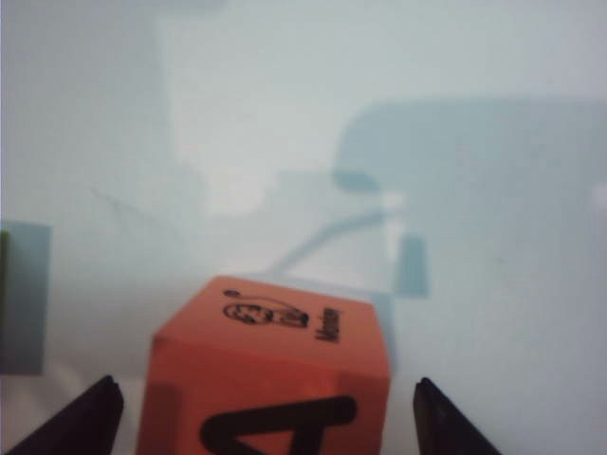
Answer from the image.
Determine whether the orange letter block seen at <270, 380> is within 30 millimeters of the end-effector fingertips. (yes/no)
Yes.
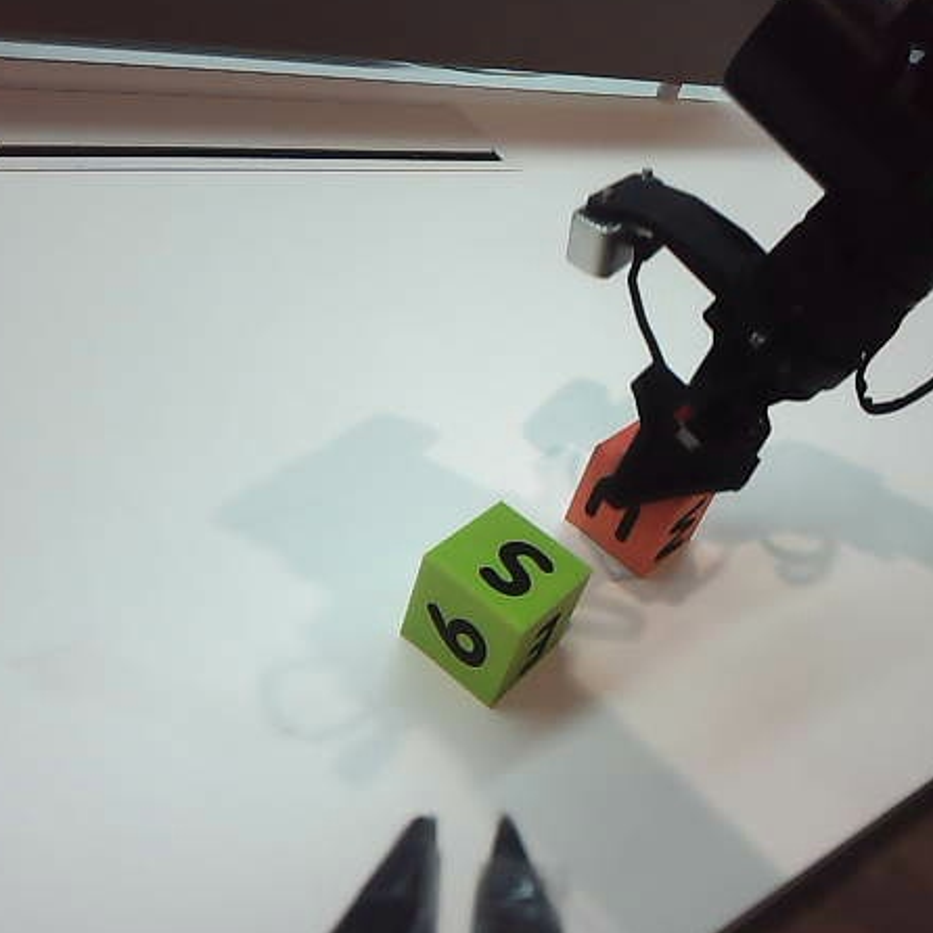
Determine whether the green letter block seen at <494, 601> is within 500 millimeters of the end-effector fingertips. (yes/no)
Yes.
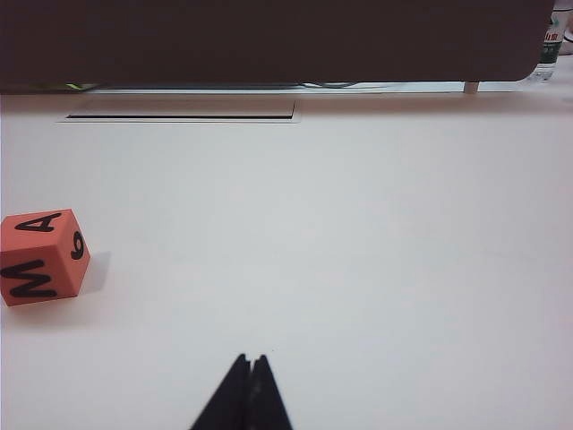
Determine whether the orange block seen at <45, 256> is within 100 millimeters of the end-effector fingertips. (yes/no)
No.
